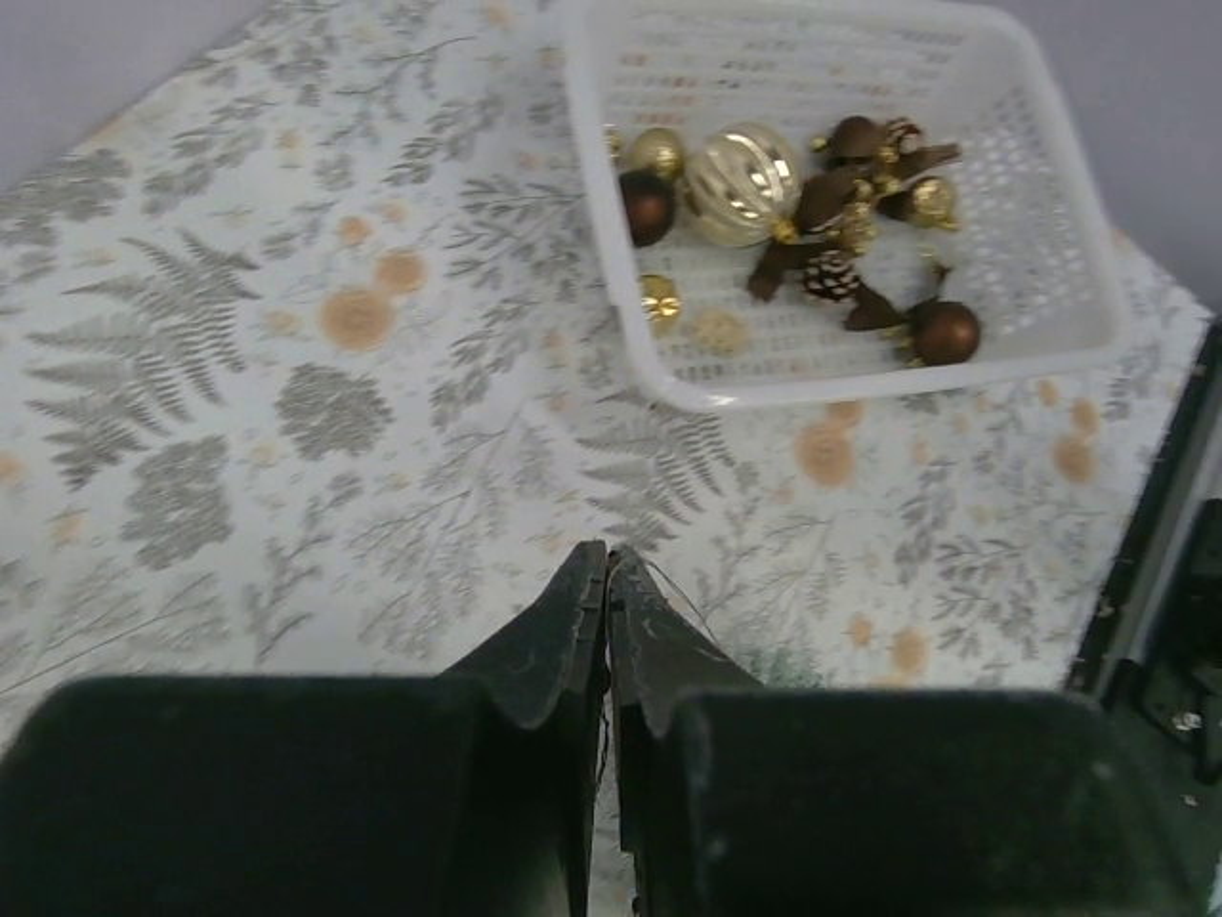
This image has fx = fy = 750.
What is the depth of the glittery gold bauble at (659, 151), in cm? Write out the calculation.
Real size ~ 3.4 cm
Endpoints: (635, 143), (684, 160)
Apparent size = sqrt((684 - 635)**2 + (160 - 143)**2) = 52 px
Depth = focal length * real size / apparent size = 750 * 3.4 / 52 = 49.0 cm
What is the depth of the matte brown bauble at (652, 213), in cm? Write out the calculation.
Real size ~ 4.4 cm
Endpoints: (643, 170), (658, 241)
Apparent size = sqrt((658 - 643)**2 + (241 - 170)**2) = 73 px
Depth = focal length * real size / apparent size = 750 * 4.4 / 73 = 45.2 cm
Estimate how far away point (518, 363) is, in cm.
46.3
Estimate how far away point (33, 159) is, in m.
0.41
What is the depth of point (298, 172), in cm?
45.2
